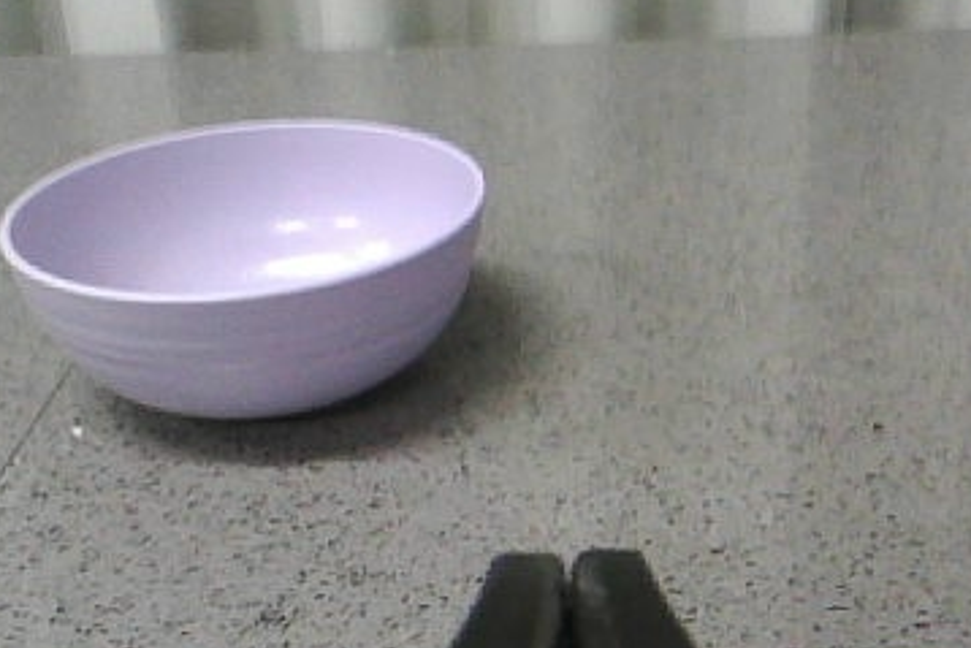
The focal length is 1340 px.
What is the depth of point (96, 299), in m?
0.33
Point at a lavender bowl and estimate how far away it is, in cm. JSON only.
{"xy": [231, 269], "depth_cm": 43.3}
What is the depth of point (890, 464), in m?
0.35
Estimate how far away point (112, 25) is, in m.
0.76
